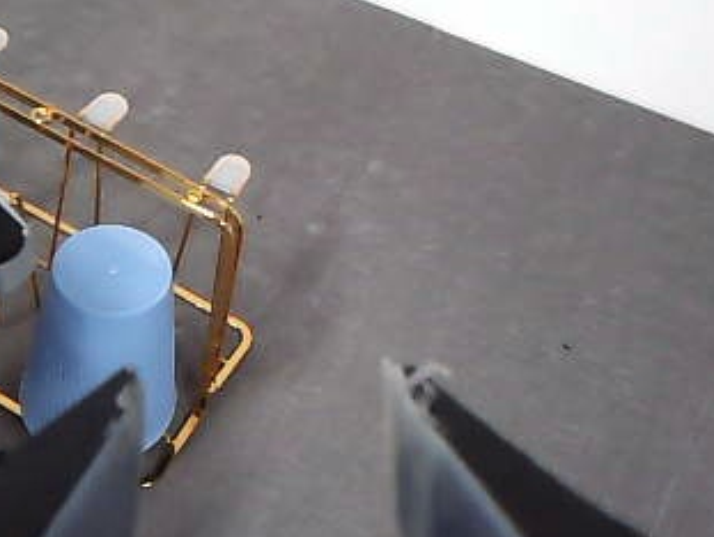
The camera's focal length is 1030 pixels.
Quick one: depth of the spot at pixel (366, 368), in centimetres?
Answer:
approximately 65.3cm
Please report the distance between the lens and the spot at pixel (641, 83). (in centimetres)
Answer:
approximately 88.1cm
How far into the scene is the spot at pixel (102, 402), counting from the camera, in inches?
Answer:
approximately 4.5in
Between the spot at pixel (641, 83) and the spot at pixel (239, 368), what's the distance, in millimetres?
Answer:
approximately 454mm
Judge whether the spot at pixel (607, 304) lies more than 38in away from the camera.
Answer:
no
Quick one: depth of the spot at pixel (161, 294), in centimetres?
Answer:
approximately 47.3cm
